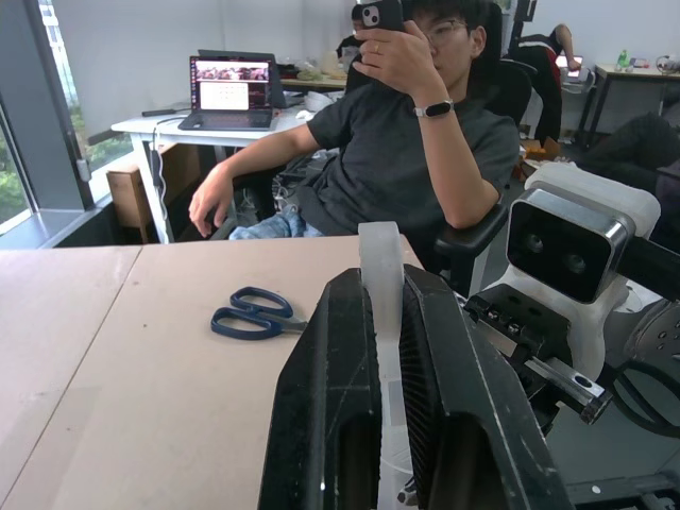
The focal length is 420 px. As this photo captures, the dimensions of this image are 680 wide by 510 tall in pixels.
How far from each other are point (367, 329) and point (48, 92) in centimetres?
146.2

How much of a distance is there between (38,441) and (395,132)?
0.777m

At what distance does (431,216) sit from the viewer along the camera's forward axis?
2.865 ft

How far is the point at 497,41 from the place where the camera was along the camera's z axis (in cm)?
92.4

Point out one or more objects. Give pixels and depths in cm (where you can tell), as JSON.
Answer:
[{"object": "seated person", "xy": [413, 149]}, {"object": "white plunger", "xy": [380, 278], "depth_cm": 9.2}]

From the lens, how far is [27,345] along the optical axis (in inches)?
16.41

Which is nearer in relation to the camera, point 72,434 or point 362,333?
point 362,333

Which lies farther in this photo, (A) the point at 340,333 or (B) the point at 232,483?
(B) the point at 232,483

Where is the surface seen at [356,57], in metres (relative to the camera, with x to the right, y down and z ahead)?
(0.027, -0.317, 0.676)

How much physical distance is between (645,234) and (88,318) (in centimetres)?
48.7

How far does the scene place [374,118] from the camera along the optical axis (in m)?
0.915

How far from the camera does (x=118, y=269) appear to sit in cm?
53.7

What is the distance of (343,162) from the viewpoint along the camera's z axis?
0.948m

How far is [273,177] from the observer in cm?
106.8

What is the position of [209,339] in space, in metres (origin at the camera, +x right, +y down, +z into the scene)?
(-0.127, 0.081, 0.420)

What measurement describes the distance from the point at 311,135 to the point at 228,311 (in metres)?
0.648

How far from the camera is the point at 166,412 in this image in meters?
0.342

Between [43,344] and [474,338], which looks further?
[43,344]
